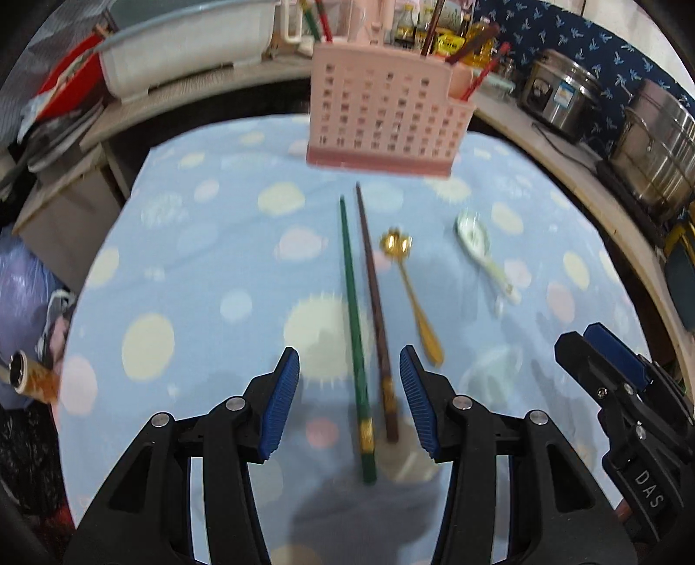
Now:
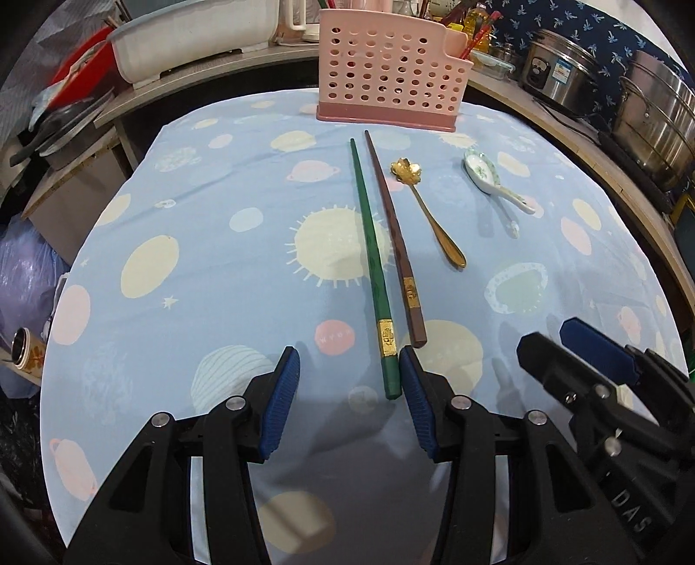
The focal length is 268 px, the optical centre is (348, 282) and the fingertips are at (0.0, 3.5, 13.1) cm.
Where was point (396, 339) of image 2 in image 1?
[375, 437]
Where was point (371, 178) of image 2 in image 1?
[359, 255]
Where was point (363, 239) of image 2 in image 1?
[348, 335]
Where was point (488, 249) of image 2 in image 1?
[468, 335]
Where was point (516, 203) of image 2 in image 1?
[502, 289]
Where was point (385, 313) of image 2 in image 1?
[366, 413]
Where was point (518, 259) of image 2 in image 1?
[497, 342]
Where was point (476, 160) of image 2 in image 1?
[469, 224]
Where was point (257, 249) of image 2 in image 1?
[248, 344]
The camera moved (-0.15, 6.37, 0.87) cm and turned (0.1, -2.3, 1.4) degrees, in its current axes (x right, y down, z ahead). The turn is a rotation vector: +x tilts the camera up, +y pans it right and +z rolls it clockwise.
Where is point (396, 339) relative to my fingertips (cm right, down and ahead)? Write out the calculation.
Same point in image 1: (375, 437)
Lens distortion: too large to triangulate
Estimated depth: about 13.4 cm
Right of the camera = (x - centre x) * depth / focal length = (396 - 348) * 13.4 / 268 = 2.4 cm
Down from the camera = (y - centre y) * depth / focal length = (339 - 282) * 13.4 / 268 = 2.9 cm
Offset = (right, down, depth) - fingertips = (2.4, 2.9, 13.4) - (0.0, 3.5, 13.1) = (2.4, -0.6, 0.3) cm
Is that point where the fingertips would close? maybe
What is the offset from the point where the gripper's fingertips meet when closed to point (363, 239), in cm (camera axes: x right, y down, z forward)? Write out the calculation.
Same point in image 1: (348, 335)
Lens distortion: small
Without the rotation = (348, 335) rotated by (-0.1, 2.3, -1.4) degrees = (360, 335)
Shift in y = 335 - 239 = 96 px
Pixels from centre = 335 - 282 = 53 px
Depth = (focal length * move down - pixels from centre * move ahead) / shift = (268 * 6.37 - 53 * 0.87) / 96 = (1707.16 - 46.11) / 96 = 1661.05 / 96 = 17.3 cm
Right of the camera = (x - centre x) * depth / focal length = (363 - 348) * 17.3 / 268 = 1.0 cm
Down from the camera = (y - centre y) * depth / focal length = (239 - 282) * 17.3 / 268 = -2.8 cm
Offset = (right, down, depth) - fingertips = (1.0, -2.8, 17.3) - (0.0, 3.5, 13.1) = (1.0, -6.3, 4.2) cm
Is that point where the fingertips would close? no
